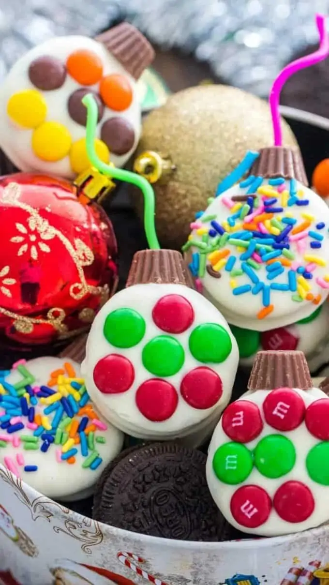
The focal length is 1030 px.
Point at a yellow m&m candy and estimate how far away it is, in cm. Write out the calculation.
Location: (52, 142)
Edge pixels: (44, 159), (58, 123)
Size in pixels = √((58 - 44)² + (159 - 123)²) = 39 px
True size ≈ 1.4 cm
Distance = focal length × true size / size in pixels = 1030 × 1.4 / 39 = 37.0 cm
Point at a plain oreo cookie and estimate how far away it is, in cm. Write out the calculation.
Location: (159, 494)
Edge pixels: (99, 478), (225, 520)
Size in pixels = √((225 - 99)² + (520 - 478)²) = 133 px
True size ≈ 3.9 cm
Distance = focal length × true size / size in pixels = 1030 × 3.9 / 133 = 30.2 cm
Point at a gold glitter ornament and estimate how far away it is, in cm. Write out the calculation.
Location: (197, 150)
Edge pixels: (141, 216), (245, 92)
Size in pixels = √((245 - 141)² + (216 - 92)²) = 162 px
True size ≈ 5.9 cm
Distance = focal length × true size / size in pixels = 1030 × 5.9 / 162 = 37.5 cm
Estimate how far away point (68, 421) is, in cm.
32.5
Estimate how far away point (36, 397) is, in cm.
33.2
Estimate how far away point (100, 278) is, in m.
0.355
